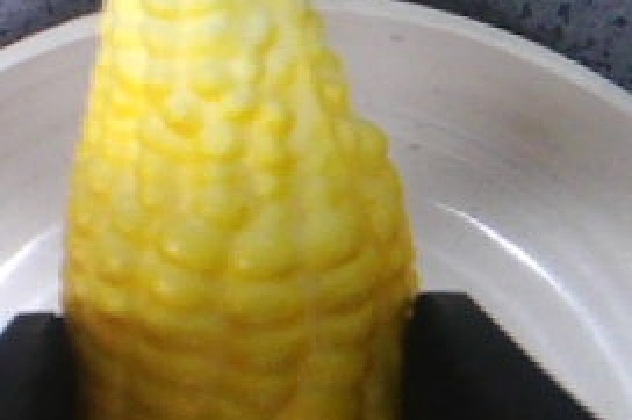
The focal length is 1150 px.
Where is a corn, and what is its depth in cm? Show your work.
Pixel: (238, 254)
Edges: (64, 284), (412, 255)
Apparent span = sqrt((412 - 64)^2 + (284 - 255)^2) = 349 px
Real span: about 3.4 cm
Distance from the camera = focal length * real span / apparent span = 1150 * 3.4 / 349 = 11.2 cm
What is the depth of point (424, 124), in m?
0.186
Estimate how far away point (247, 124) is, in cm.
10.5
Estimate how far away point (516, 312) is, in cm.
19.8
